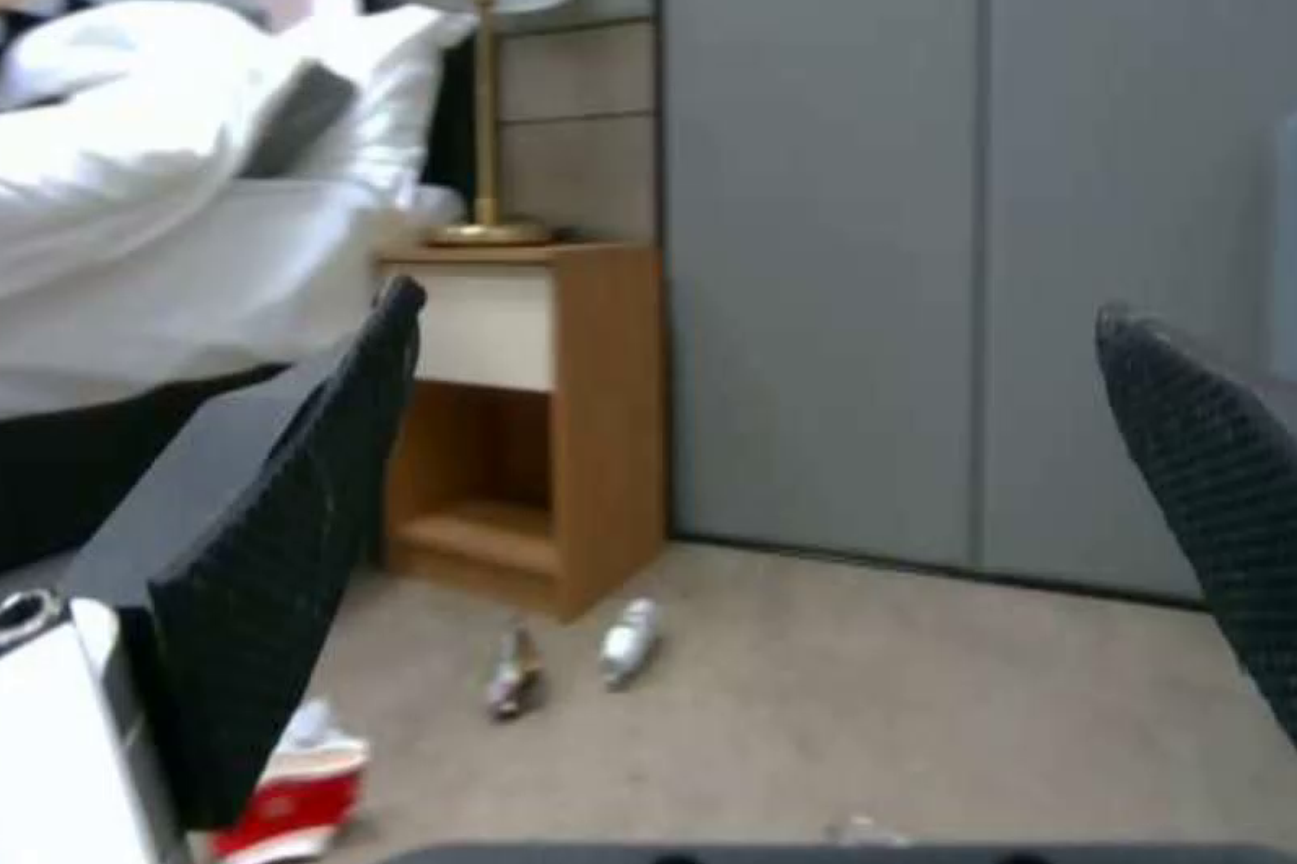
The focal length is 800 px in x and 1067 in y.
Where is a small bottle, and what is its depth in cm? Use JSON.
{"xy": [633, 637], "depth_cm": 105.2}
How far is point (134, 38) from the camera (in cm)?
109.8
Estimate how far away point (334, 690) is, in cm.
101.0
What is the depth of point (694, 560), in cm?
140.1
